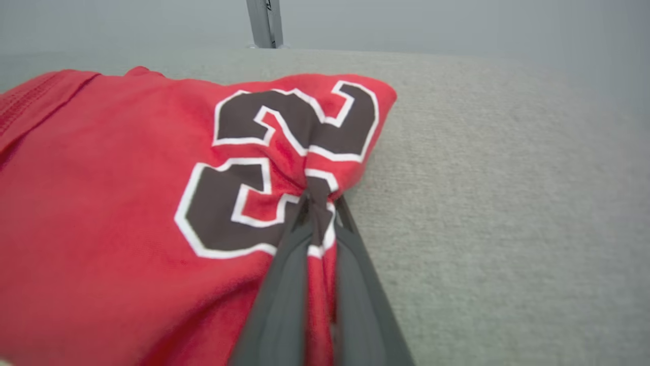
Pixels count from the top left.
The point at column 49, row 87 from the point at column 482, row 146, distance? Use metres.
About 0.309 m.
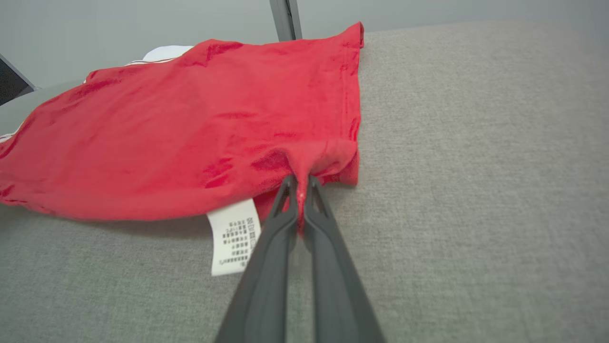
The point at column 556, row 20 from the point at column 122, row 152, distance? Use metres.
About 0.534 m.
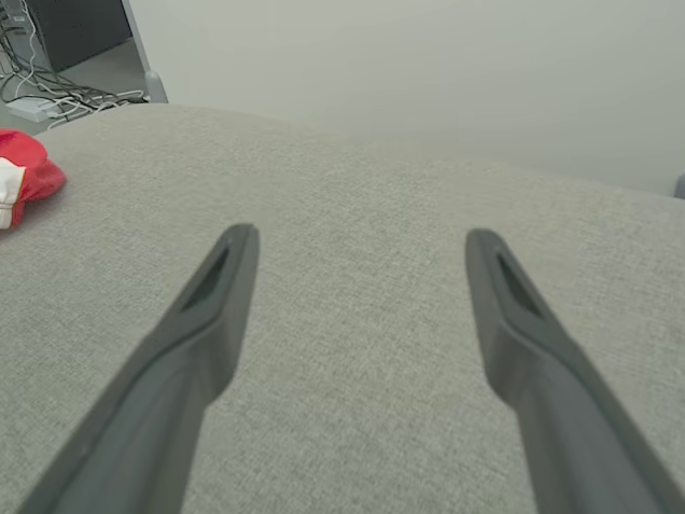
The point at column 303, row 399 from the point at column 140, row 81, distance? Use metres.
About 1.779 m.
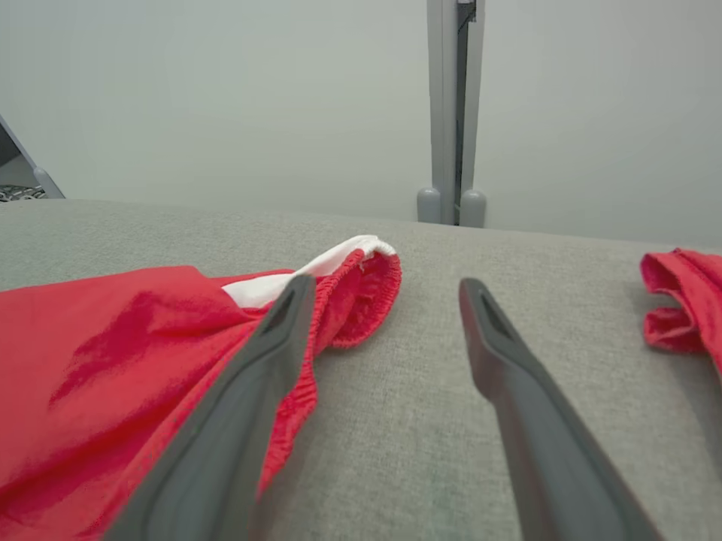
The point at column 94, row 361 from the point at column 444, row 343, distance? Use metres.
About 0.171 m.
